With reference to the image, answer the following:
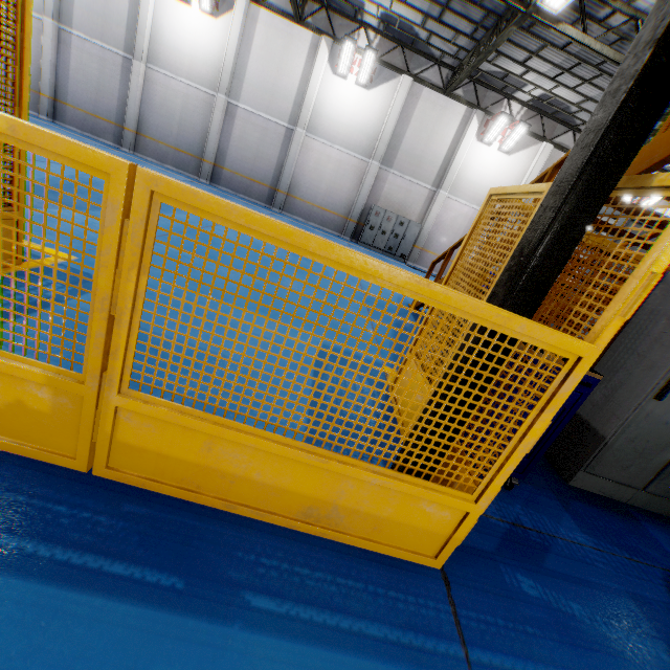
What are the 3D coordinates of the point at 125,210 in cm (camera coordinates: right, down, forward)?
(-78, -46, 125)

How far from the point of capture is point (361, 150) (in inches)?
679

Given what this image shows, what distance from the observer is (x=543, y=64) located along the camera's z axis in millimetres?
13109

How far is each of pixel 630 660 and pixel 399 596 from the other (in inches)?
56.2

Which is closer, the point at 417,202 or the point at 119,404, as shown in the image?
the point at 119,404

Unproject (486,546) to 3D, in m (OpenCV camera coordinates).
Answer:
(1.01, 1.42, 2.24)

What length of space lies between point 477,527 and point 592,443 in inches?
70.4

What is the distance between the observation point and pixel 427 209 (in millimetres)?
18281

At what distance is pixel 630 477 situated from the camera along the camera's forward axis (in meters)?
3.31

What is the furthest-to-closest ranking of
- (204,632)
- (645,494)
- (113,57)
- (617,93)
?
(113,57) → (645,494) → (617,93) → (204,632)

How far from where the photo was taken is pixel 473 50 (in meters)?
13.8

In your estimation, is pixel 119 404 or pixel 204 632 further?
pixel 119 404

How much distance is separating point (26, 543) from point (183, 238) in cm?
139

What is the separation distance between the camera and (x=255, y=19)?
15.3 meters

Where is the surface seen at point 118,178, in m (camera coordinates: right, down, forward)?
(-0.77, -0.56, 1.19)

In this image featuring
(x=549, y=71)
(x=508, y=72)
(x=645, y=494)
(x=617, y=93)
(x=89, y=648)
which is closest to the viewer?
(x=89, y=648)

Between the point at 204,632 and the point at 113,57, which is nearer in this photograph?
the point at 204,632

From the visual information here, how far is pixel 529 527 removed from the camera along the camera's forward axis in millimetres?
2580

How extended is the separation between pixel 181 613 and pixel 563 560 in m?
2.53

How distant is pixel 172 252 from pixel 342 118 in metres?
15.1

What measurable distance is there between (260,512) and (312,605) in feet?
1.60

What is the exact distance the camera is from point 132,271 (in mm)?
1315

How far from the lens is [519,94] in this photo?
1600 cm
